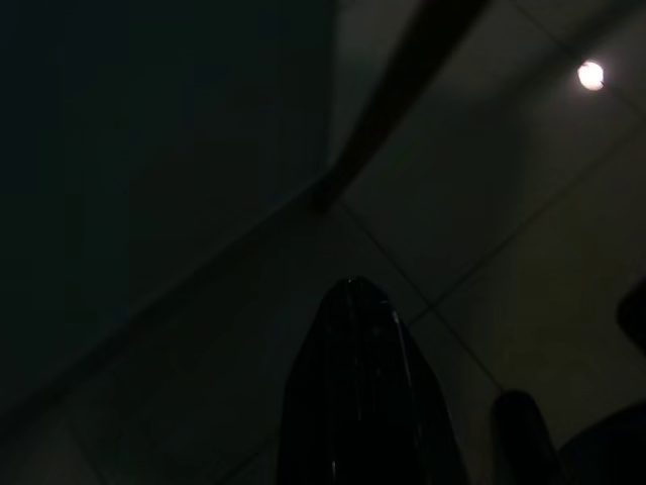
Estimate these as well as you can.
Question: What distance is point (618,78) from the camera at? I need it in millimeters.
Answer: 882 mm from the camera.

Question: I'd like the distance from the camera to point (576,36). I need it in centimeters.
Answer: The depth is 90.1 cm.

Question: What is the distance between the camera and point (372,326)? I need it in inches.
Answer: About 3.2 in.

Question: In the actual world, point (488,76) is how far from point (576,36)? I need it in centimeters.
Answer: roughly 23.3 cm

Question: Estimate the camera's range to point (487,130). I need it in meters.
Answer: Approximately 0.856 m.

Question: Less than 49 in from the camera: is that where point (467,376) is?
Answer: Yes

